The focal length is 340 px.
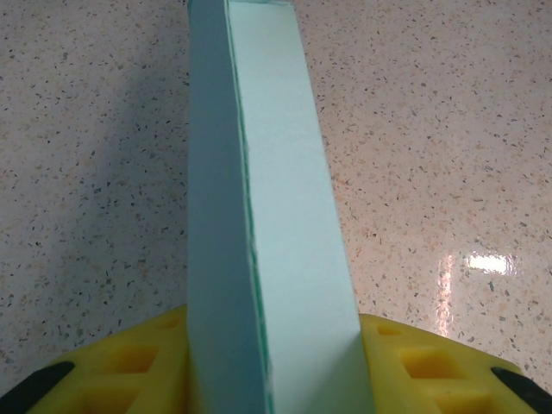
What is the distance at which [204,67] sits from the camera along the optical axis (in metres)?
0.097

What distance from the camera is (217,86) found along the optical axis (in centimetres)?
9.1

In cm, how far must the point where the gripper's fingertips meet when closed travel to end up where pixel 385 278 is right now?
11.8

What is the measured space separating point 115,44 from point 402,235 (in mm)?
252

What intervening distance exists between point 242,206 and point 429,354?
0.157 ft

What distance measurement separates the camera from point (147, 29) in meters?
0.263

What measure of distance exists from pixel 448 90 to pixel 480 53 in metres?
0.050

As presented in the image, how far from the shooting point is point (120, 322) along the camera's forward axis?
0.181 m

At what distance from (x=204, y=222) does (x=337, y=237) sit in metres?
0.032

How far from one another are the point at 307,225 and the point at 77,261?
170 mm

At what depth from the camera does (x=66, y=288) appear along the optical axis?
0.612ft

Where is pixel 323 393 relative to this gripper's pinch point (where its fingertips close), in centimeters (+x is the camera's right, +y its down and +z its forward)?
(0.8, 0.2, -2.9)

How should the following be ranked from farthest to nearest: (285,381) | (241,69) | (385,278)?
(385,278), (241,69), (285,381)

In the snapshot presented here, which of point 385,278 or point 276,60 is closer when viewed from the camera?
point 276,60

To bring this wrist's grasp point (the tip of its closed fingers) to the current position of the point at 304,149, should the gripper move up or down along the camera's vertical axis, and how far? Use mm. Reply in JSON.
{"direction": "up", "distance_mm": 49}

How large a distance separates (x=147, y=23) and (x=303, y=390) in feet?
0.957

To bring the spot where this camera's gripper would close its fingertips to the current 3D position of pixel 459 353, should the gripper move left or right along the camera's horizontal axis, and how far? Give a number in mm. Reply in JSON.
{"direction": "right", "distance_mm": 35}

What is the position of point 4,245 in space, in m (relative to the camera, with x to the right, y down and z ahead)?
(-0.159, 0.023, 0.195)

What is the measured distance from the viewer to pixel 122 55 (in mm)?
252

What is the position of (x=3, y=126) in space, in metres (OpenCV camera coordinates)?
(-0.185, -0.054, 0.226)

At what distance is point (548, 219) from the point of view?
20.8 centimetres

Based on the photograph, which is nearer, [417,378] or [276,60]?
[417,378]

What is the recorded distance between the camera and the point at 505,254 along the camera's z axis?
0.655ft

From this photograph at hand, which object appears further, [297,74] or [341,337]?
[297,74]

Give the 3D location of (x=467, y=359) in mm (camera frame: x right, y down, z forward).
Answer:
(37, 29, 64)

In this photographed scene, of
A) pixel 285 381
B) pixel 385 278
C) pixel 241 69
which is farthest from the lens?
pixel 385 278

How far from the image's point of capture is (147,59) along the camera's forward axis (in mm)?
251
